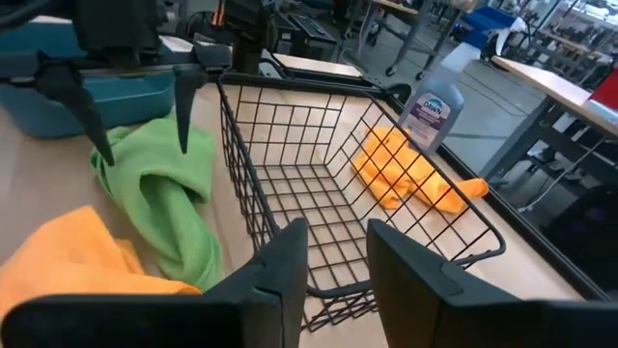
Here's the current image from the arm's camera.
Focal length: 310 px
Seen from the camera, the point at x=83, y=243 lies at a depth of 23.7 cm.
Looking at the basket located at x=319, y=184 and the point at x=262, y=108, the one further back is the point at x=262, y=108.
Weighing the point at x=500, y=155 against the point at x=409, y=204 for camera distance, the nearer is the point at x=409, y=204.
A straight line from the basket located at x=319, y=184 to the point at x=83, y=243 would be 28.7 cm long.
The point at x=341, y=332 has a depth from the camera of 29.5 cm.
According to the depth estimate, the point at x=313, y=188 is 44.0 cm from the camera.
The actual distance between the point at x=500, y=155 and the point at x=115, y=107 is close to 231.0 cm.
